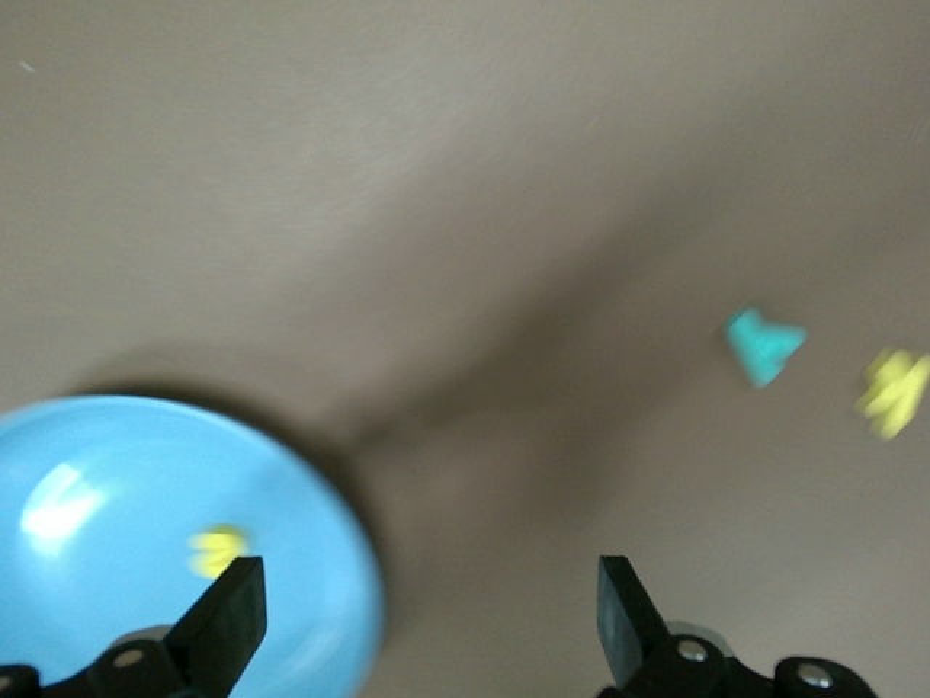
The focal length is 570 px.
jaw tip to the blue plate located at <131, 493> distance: 16.6 cm.
